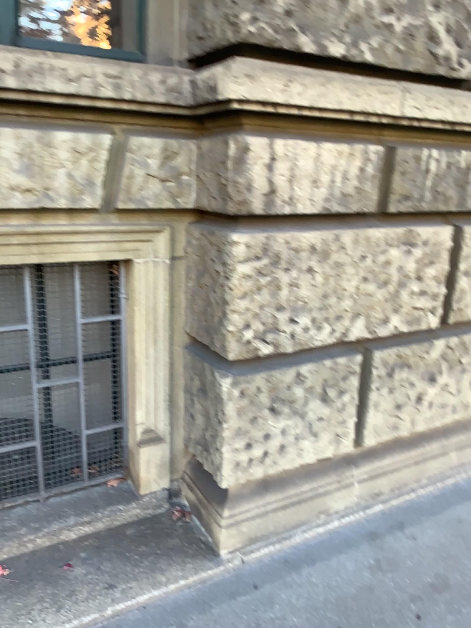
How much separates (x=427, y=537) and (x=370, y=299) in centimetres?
108

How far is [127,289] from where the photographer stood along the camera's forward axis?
201 centimetres

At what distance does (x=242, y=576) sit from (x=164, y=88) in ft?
5.87

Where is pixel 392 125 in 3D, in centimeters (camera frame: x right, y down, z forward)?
(59, -68, 194)

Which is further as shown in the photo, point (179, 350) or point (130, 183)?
point (179, 350)

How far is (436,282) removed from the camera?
2211 millimetres

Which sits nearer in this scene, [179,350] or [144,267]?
[144,267]

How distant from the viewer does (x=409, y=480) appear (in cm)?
247

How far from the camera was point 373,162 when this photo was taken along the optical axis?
1.91 metres

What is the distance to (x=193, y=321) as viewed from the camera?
2064 mm

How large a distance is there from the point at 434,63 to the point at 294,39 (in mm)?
589

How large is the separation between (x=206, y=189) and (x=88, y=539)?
1434 mm

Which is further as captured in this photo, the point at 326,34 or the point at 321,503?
the point at 321,503

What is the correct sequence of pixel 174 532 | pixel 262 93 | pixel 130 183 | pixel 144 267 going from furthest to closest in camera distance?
pixel 174 532 → pixel 144 267 → pixel 130 183 → pixel 262 93

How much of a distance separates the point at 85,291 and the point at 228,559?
1185 mm

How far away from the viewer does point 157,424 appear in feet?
7.14

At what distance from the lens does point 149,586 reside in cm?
188

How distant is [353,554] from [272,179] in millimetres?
1530

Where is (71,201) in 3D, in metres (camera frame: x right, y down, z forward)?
(-0.55, -0.35, 1.73)

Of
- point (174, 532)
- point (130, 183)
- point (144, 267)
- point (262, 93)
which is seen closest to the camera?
point (262, 93)

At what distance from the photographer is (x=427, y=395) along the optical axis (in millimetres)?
2398

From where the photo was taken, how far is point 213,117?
1.88 meters

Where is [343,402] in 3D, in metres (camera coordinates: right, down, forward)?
(0.45, 0.39, 2.14)
